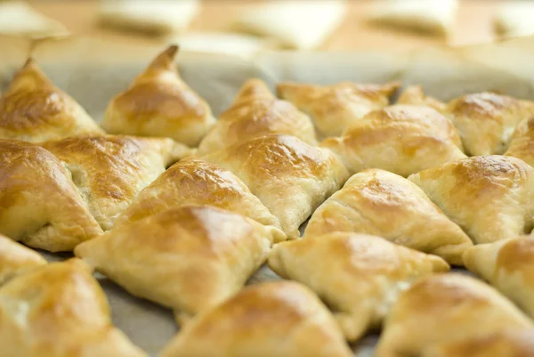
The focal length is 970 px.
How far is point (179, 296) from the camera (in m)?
0.450
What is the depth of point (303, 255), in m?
0.466
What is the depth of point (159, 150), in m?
0.586
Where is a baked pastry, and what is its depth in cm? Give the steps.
Position in the image: (192, 254)
Edges: (76, 255), (285, 238)
Size in the image = √((285 − 76)² + (255 − 238)²) = 210 px
Actual size ≈ 10.0 cm
Depth = focal length × actual size / size in the image = 970 × 10.0 / 210 = 46.2 cm
